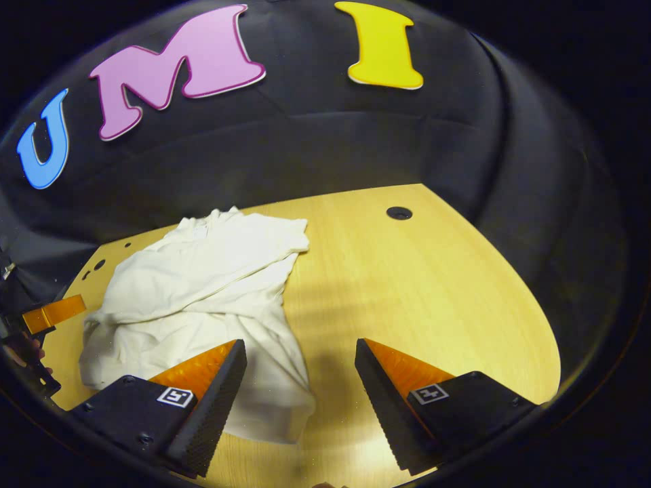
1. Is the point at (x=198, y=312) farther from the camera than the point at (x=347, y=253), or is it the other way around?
the point at (x=347, y=253)
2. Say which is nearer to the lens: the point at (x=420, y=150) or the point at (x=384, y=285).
the point at (x=384, y=285)
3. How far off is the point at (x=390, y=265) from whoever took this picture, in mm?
332 mm
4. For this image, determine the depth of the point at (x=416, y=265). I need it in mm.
326 mm
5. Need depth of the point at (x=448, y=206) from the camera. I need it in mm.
462 mm
